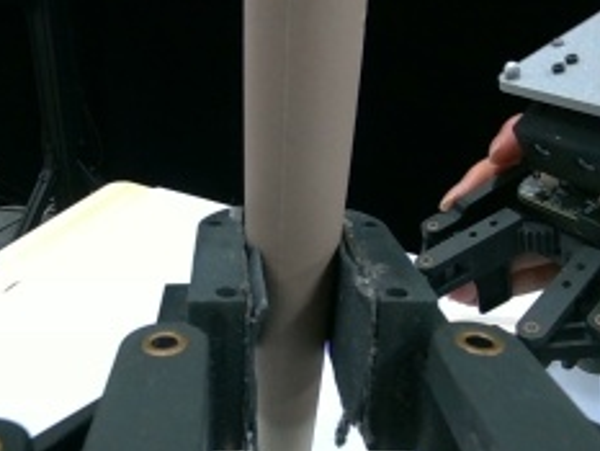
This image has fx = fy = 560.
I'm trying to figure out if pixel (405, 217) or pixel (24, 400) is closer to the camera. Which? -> Pixel (24, 400).
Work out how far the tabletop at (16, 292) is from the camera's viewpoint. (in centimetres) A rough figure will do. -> Roughly 50 cm.
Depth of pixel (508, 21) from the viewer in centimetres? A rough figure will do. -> Roughly 109 cm.
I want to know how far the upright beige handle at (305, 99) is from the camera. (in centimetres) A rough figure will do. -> Roughly 8 cm.
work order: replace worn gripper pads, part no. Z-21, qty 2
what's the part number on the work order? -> it's Z-21
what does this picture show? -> a black robot gripper is holding an upright beige pole-like object, with another gripper and someone's fingers off to the right.
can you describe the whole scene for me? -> two dark gripper jaws with worn pads are closed around a smooth beige shaft standing upright. behind them is a bright white surface against a very dark background. on the right there's a second black mechanism with a light metal plate on top and part of a person's hand near it.
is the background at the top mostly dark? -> yes, it's mostly black back there.
